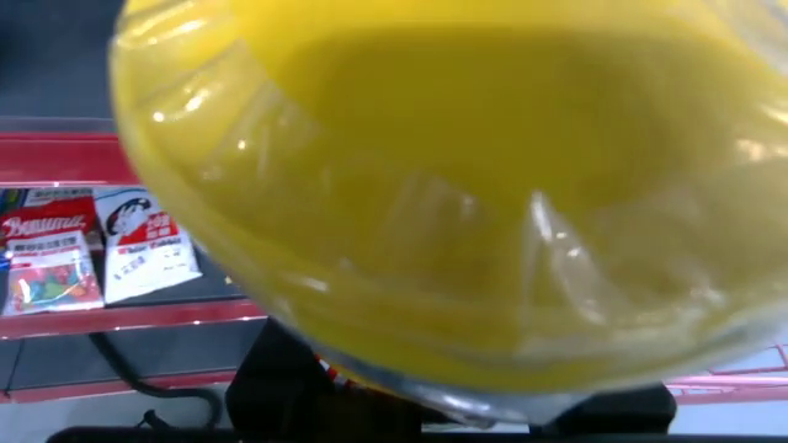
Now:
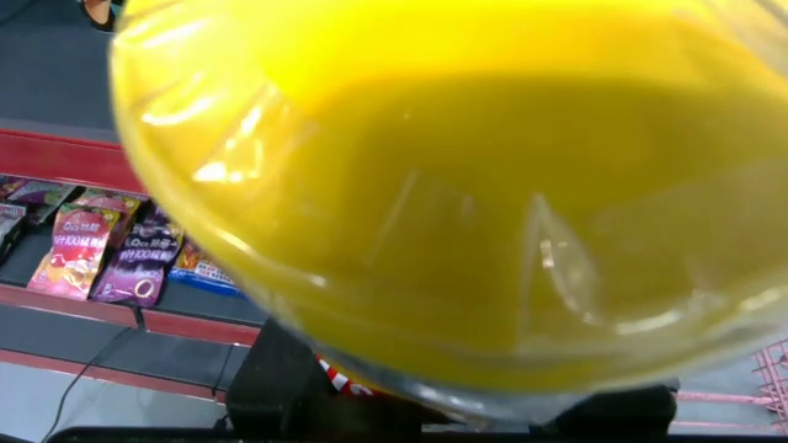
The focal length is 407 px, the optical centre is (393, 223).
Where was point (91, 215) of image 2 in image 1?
out of view
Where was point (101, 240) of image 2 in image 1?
out of view
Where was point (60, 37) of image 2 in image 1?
out of view
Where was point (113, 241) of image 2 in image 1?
out of view
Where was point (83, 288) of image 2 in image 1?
out of view
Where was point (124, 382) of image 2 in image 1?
out of view
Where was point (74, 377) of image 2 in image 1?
out of view
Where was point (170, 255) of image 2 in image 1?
out of view
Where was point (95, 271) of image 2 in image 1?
out of view
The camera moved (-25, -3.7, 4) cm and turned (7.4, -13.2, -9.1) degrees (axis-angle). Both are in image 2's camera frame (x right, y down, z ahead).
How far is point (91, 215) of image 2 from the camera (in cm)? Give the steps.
Match in image 1: out of view, so can't triangulate
Estimated depth: about 74.3 cm
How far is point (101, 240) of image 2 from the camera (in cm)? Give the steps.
Match in image 1: out of view, so can't triangulate
Estimated depth: about 72.2 cm
